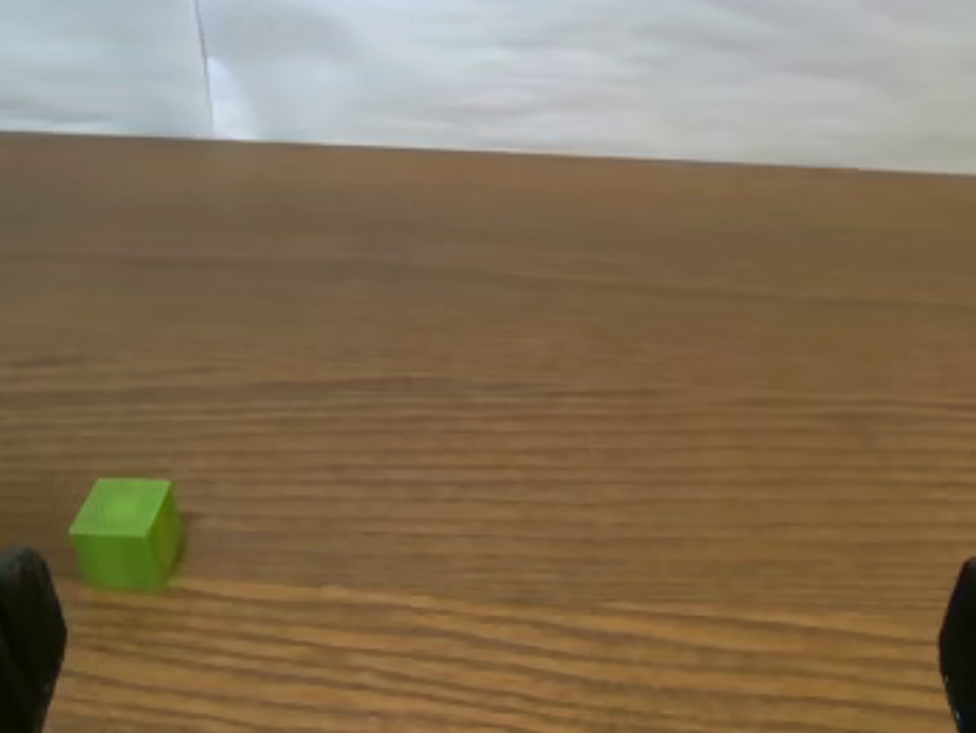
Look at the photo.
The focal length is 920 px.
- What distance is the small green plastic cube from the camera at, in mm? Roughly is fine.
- 299 millimetres
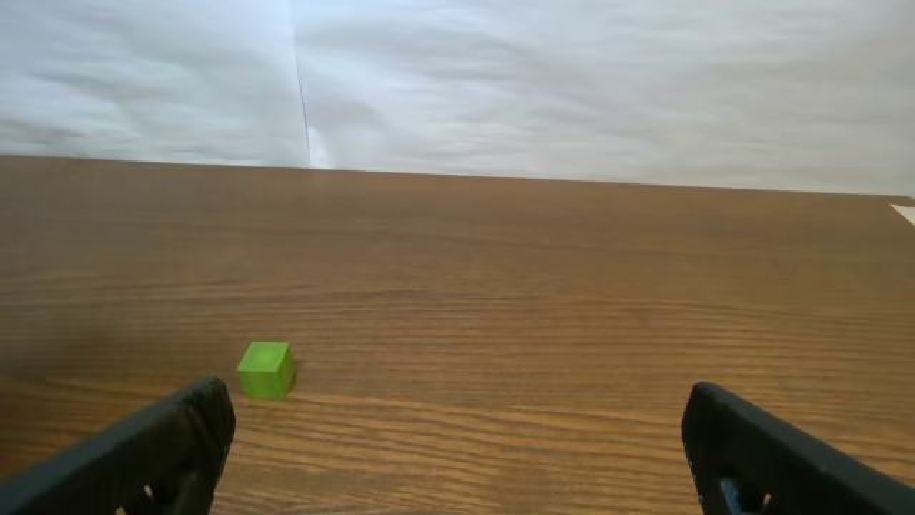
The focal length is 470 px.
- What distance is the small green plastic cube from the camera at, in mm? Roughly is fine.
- 300 millimetres
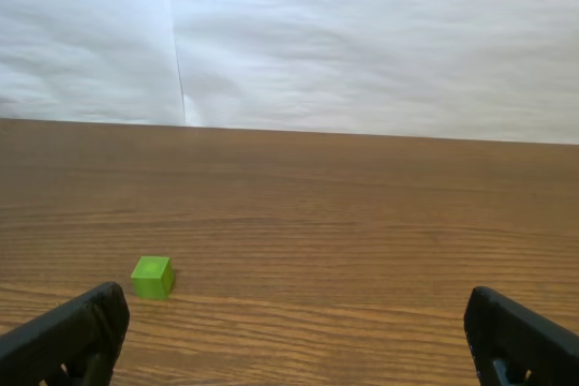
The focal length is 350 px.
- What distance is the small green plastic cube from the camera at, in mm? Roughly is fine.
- 300 millimetres
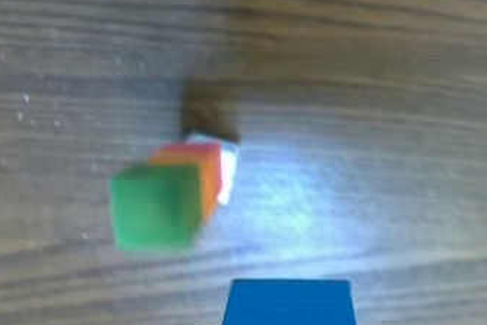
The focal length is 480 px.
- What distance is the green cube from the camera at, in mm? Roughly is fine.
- 165 millimetres
